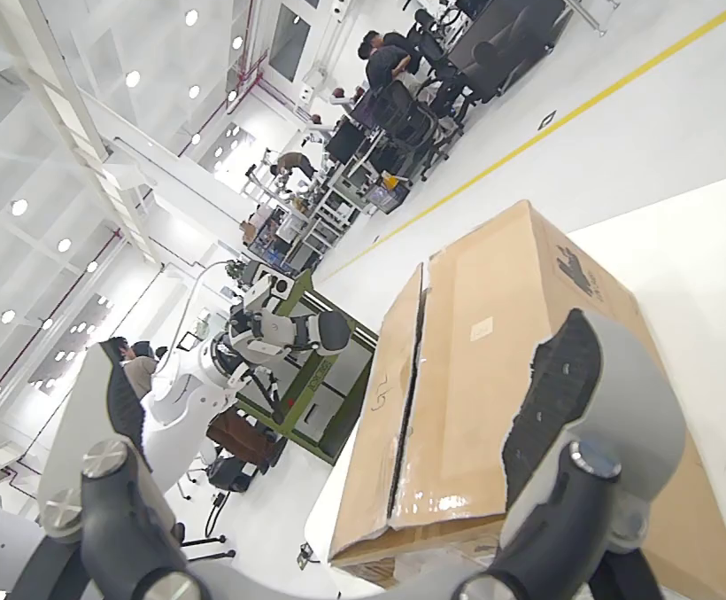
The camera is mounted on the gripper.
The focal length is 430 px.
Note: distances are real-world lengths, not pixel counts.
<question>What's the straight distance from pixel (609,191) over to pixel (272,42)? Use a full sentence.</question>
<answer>Measured point to point, pixel (609,191) and pixel (272,42) are 5.91 meters apart.</answer>
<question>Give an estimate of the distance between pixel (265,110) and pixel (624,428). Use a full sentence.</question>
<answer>The 3D distance between pixel (265,110) and pixel (624,428) comes to 6.57 meters.</answer>
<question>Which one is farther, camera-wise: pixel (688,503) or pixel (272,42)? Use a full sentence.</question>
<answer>Between pixel (688,503) and pixel (272,42), the more distant from the lens is pixel (272,42).</answer>
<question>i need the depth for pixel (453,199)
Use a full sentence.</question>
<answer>Pixel (453,199) has a depth from the camera of 3.22 meters.</answer>
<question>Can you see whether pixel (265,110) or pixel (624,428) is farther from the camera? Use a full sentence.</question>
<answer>In this photo, of pixel (265,110) and pixel (624,428), the more distant one is pixel (265,110).</answer>
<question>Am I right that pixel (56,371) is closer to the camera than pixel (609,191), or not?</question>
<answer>Nope.</answer>
